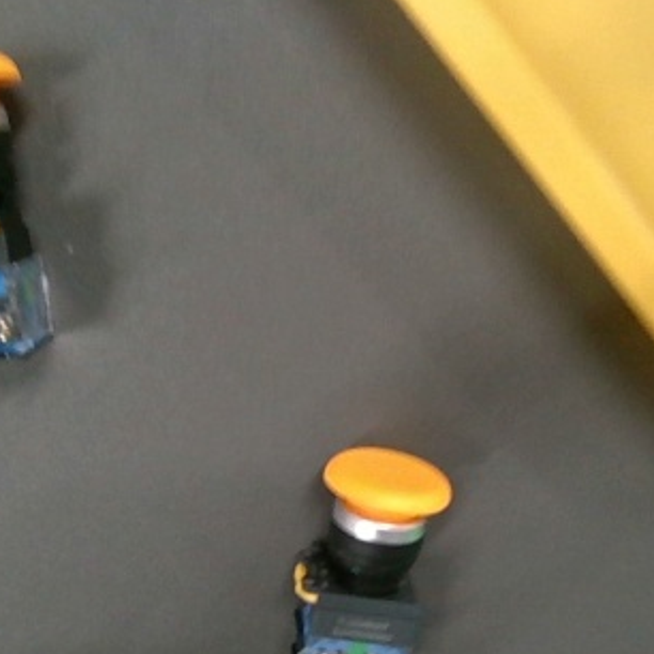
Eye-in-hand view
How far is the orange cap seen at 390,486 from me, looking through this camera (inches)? 9.9 inches
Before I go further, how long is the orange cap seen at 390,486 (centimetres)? 3.9 centimetres
